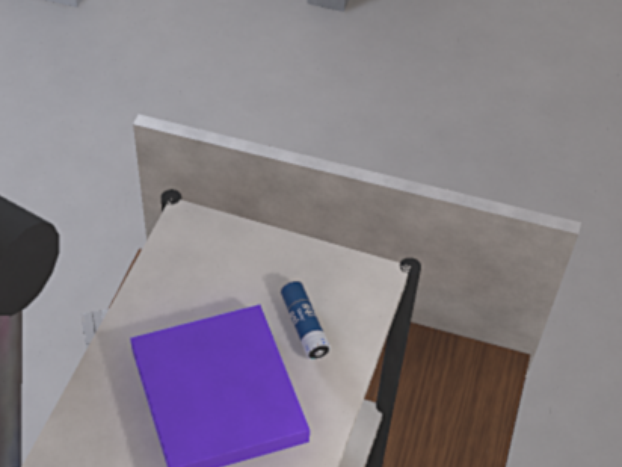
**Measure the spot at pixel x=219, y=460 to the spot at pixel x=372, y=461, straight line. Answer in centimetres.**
44.9 centimeters

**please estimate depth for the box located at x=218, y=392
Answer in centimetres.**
90.3 centimeters

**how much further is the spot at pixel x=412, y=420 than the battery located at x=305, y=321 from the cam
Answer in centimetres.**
54.7 centimeters

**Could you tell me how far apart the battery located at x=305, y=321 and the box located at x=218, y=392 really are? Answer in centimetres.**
10.1 centimeters

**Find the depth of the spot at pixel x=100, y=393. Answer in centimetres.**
92.1 centimeters

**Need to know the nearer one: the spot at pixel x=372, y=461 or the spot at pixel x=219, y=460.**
The spot at pixel x=219, y=460

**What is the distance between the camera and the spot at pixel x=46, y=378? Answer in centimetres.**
226.9 centimeters

